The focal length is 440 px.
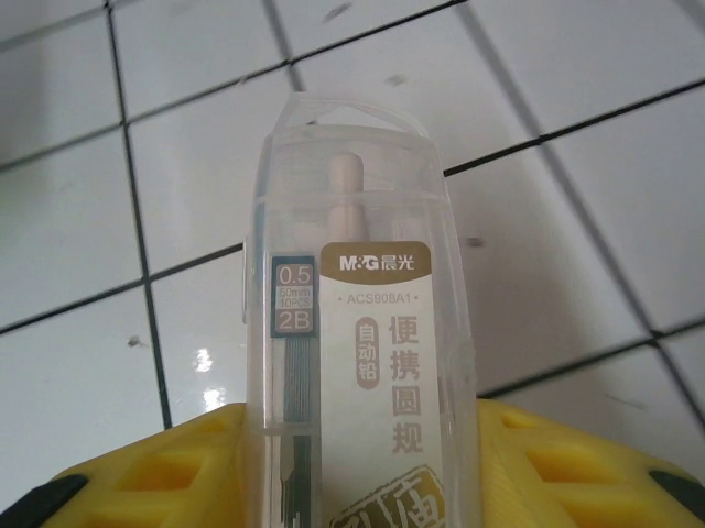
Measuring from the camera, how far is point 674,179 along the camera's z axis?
7.41 inches

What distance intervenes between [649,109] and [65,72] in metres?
0.327

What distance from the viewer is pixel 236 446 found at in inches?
2.92

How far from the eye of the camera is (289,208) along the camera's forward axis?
0.090m

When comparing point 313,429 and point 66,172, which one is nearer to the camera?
point 313,429

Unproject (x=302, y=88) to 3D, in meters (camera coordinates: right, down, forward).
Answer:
(-0.027, -0.098, 0.235)

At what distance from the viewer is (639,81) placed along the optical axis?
206mm

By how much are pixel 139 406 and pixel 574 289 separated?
0.193m

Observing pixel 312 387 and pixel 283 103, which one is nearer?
pixel 312 387

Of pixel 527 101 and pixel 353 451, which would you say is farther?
pixel 527 101

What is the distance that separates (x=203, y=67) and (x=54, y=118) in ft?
0.309

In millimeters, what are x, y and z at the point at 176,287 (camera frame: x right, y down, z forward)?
(-83, 9, 206)

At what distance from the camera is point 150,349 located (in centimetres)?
19.8

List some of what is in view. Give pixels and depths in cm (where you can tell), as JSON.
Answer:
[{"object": "clear plastic case", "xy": [358, 275]}, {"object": "pale beige rod", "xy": [347, 198], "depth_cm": 9.1}, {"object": "printed card", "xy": [386, 363], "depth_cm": 7.7}]

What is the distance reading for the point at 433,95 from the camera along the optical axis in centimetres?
22.1

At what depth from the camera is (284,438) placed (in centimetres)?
7.4

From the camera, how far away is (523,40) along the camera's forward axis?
0.224 m

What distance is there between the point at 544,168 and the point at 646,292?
6.8cm
